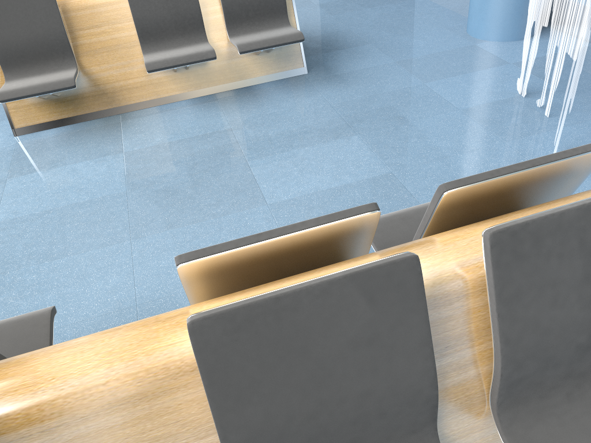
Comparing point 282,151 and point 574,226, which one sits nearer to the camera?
point 574,226

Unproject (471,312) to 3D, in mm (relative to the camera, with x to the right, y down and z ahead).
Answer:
(416, 214, 1207)

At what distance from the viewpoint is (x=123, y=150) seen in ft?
11.2

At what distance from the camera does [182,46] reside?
3.82 meters

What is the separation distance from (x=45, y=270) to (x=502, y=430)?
217 centimetres

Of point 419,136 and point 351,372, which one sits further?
point 419,136

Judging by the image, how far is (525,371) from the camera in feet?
3.99

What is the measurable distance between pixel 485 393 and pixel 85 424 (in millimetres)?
937

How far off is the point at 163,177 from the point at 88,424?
221 cm

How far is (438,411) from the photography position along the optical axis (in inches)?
49.7

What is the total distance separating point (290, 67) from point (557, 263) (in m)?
3.32

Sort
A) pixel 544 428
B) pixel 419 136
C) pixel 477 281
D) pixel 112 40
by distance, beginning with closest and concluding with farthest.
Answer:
pixel 477 281 < pixel 544 428 < pixel 419 136 < pixel 112 40

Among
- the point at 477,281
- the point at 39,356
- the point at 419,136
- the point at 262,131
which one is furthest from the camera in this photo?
the point at 262,131

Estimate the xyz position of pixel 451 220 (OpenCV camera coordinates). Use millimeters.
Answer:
(421, -4, 1381)

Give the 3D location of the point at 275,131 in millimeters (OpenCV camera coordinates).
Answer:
(-138, -602, 3435)

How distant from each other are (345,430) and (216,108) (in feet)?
10.0

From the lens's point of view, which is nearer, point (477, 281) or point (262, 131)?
point (477, 281)

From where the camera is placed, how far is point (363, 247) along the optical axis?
1.35 metres

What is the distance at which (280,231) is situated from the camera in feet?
3.83

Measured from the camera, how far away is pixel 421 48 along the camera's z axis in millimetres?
4358

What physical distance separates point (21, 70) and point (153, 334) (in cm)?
329

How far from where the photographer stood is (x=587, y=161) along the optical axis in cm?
134

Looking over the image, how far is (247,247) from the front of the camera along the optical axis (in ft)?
3.76
